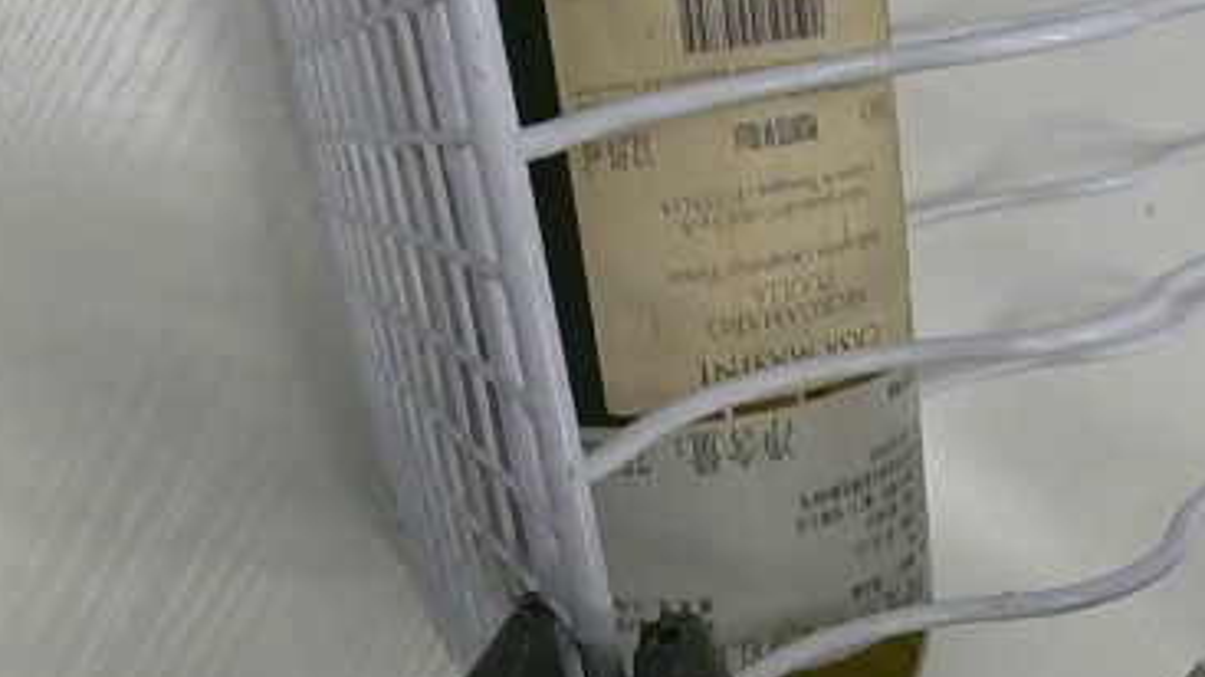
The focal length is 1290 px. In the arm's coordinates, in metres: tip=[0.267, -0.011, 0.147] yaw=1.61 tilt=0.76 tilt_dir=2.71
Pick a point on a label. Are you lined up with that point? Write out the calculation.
Label: pixel (773, 524)
Where the gripper would land if it went straight down: (613, 638)
Gap right in the picture ≈ 0.044 m
Gap up in the picture ≈ -0.001 m
Picture right, in the arm's axes = (cos(yaw), sin(yaw)) = (cos(1.61), sin(1.61)) = (-0.039, 0.999)
Picture up, in the arm's axes = (-sin(yaw), cos(yaw)) = (-0.999, -0.039)
Move = gap right * picture right + gap up * picture up = 0.044 * (-0.039, 0.999) + (-0.001) * (-0.999, -0.039) = (-0.001, 0.044) m
Target = tip + move = (0.267, -0.011) + (-0.001, 0.044) = (0.266, 0.033) m
Length of the move = sqrt((-0.001)^2 + 0.044^2) = 0.044 m
Lined up (within 0.02 m)? 0.044 >= 0.02, so no
